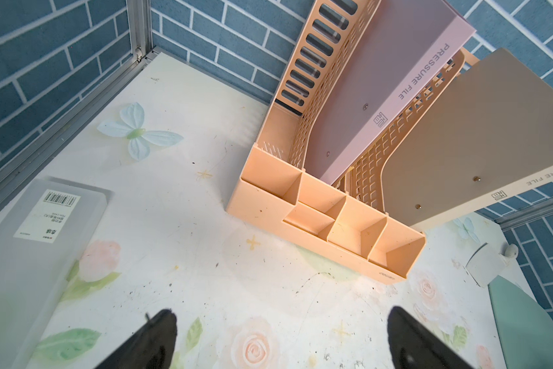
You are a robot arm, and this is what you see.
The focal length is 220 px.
### Scanning the camera image from right to left, does the pale lilac folder at pixel (x=417, y=32) show up later than the gripper?
no

### The pale lilac folder at pixel (x=417, y=32) should sit in the middle of the final image. Adding canvas is not allowed, only trimming: which side, right or left?
left

